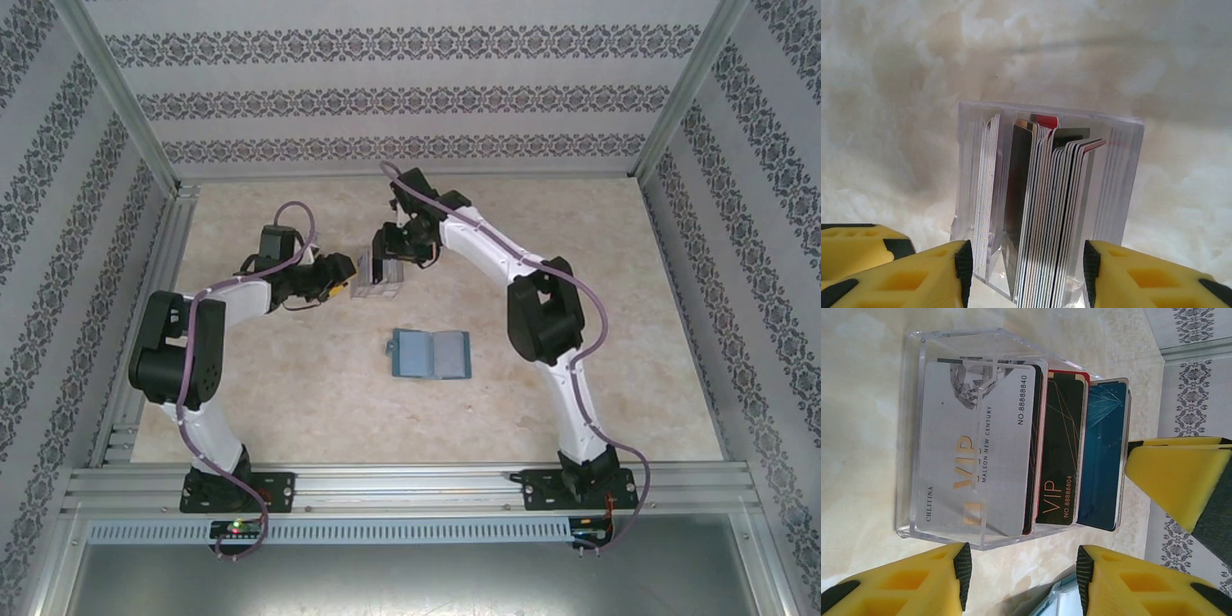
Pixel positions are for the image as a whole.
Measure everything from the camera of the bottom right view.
- How much should the hand move up or down, in its own frame, to line up with the credit cards @ 982,455? (Unit: mm)
- up 19 millimetres
- In which direction and by how much should the end effector translate sideways to align with the credit cards @ 982,455? (Unit: mm)
- left 21 millimetres
- Is the gripper going to be short of the credit cards @ 982,455 even after moving 30 millimetres in the direction it points? Reply YES or NO.
- YES
